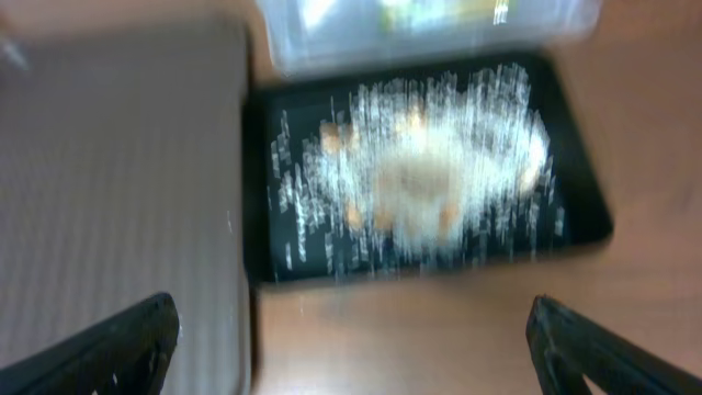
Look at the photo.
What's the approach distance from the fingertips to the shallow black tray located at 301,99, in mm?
About 286 mm along the axis.
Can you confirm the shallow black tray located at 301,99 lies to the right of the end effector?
no
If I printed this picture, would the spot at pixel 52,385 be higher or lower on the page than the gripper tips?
The spot at pixel 52,385 is lower in the picture.
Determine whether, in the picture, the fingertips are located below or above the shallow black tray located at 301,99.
The fingertips appear below the shallow black tray located at 301,99 in the picture.
